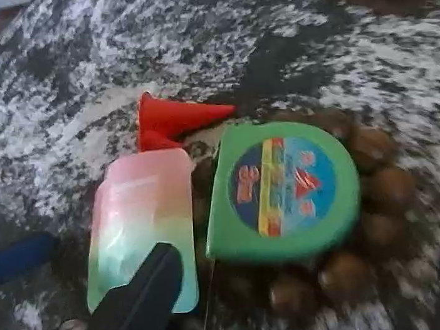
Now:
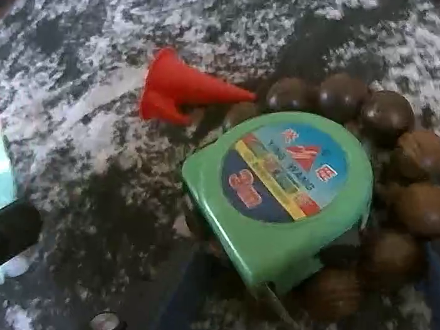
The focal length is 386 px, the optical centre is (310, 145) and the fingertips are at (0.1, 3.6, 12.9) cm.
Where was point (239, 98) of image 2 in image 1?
[225, 115]
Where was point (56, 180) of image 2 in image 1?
[55, 188]
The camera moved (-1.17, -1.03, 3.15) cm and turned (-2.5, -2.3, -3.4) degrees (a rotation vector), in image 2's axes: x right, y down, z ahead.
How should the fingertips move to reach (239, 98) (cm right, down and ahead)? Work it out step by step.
In image 1: (225, 115)
Lens distortion: small
Corrected for the turn = (225, 115) rotated by (2.5, 2.3, 3.4) degrees = (243, 94)
Shift in x = 243 - 239 = 4 px, too small to triangulate
Estimated depth ≈ 16.8 cm
Right of the camera = (x - centre x) × depth / focal length = (239 - 310) × 16.8 / 386 = -3.1 cm
Down from the camera = (y - centre y) × depth / focal length = (98 - 145) × 16.8 / 386 = -2.0 cm
Offset = (right, down, depth) - fingertips = (-3.1, -2.0, 16.8) - (0.1, 3.6, 12.9) = (-3.2, -5.6, 3.9) cm
Between the fingers? no
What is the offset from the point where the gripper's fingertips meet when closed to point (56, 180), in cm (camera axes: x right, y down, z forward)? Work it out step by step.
In image 1: (55, 188)
Lens distortion: large, but it has little effect on this depth
Corrected for the turn = (55, 188) rotated by (2.5, 2.3, 3.4) degrees = (76, 156)
Shift in y = 156 - 180 = -24 px
Pixels from centre = 156 - 145 = 11 px
Depth = (focal length × move down - pixels from centre × move ahead) / shift = (386 × (-1.03) - 11 × 3.15) / (-24) = (-397.58 - 34.65) / (-24) = -432.23 / (-24) = 18.0 cm
Right of the camera ≈ -14.2 cm
Down from the camera ≈ 2.0 cm
Offset = (right, down, depth) - fingertips = (-14.2, 2.0, 18.0) - (0.1, 3.6, 12.9) = (-14.3, -1.6, 5.1) cm
Between the fingers? no
